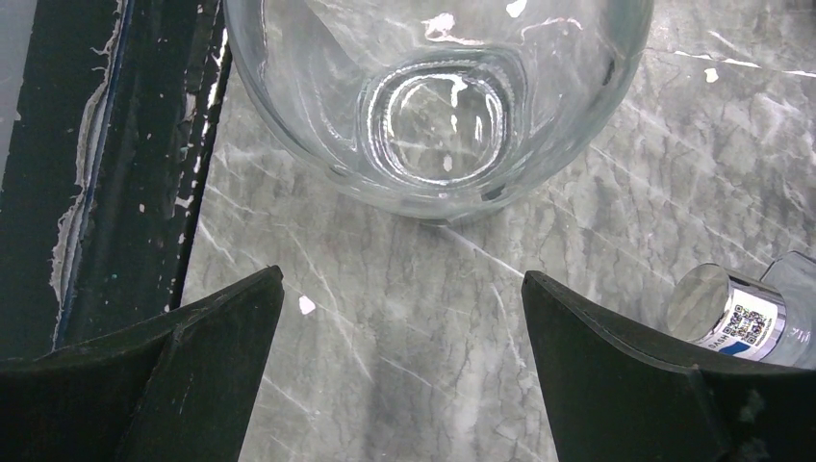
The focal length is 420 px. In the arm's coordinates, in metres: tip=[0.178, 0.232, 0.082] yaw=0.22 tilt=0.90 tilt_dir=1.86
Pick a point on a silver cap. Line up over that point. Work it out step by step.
Silver cap: pixel (726, 308)
Going straight down, the gripper lands at: (417, 267)
Offset right in the picture ≈ 0.115 m
Offset up in the picture ≈ -0.008 m
Picture right, in the arm's axes = (cos(yaw), sin(yaw)) = (cos(0.22), sin(0.22)) = (0.976, 0.218)
Picture up, in the arm's axes = (-sin(yaw), cos(yaw)) = (-0.218, 0.976)
Move = offset right · picture right + offset up · picture up = 0.115 · (0.976, 0.218) + (-0.008) · (-0.218, 0.976) = (0.114, 0.017) m
Goal = tip + move = (0.178, 0.232) + (0.114, 0.017) = (0.292, 0.249) m
Distance to move = √(0.114² + 0.017²) = 0.115 m
Lined up before moving (within 0.02 m)? 0.115 ≥ 0.02, so no
